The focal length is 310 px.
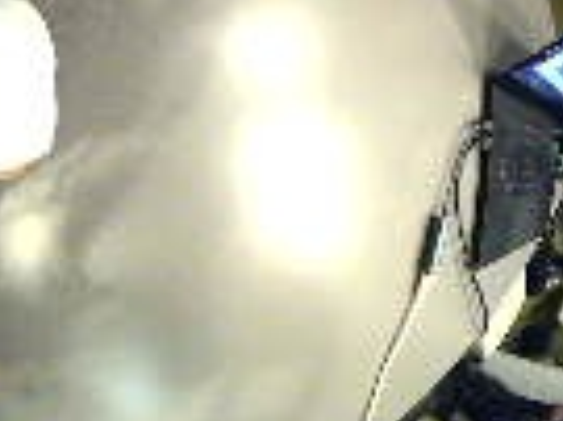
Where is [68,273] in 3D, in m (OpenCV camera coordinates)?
(-0.123, 0.047, 0.174)

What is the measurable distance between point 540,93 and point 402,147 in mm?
340

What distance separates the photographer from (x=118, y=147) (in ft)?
0.557

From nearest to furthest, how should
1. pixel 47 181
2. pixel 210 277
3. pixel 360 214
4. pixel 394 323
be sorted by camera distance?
pixel 47 181, pixel 210 277, pixel 360 214, pixel 394 323

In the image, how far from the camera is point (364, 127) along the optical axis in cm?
25.6

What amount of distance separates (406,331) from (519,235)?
0.284 meters

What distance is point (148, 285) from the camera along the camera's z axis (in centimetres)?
19.9

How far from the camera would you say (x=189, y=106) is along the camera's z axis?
7.17 inches

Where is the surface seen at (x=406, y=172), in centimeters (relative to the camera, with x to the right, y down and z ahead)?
(12.1, -3.1, 29.5)

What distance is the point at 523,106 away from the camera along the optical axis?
1.297 feet

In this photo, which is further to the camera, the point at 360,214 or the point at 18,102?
the point at 360,214

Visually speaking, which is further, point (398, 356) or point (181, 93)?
point (398, 356)

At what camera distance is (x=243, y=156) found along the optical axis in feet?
0.684

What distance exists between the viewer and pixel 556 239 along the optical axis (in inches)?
87.80

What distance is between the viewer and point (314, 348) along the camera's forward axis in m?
0.283

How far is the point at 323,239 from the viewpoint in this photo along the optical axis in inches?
10.18

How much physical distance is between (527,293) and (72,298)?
9.606 feet

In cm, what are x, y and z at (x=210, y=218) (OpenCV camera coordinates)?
(-4.5, 0.7, 20.9)

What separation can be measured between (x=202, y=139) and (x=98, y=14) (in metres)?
0.099

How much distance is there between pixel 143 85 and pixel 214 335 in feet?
0.576

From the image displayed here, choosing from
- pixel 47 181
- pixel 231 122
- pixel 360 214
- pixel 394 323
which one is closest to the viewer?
pixel 47 181

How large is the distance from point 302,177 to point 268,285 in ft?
0.276
